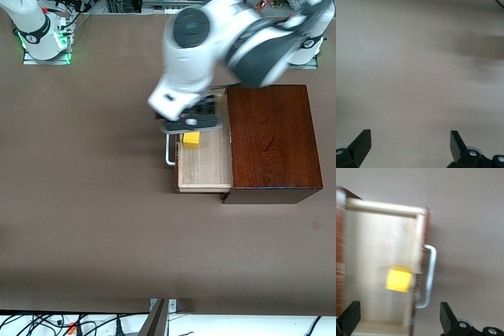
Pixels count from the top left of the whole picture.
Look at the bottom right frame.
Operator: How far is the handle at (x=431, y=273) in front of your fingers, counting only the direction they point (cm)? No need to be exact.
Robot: 31 cm
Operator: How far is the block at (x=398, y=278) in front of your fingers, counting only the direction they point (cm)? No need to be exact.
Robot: 15 cm
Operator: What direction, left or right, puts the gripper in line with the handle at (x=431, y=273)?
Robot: right
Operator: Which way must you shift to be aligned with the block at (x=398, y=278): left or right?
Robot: left
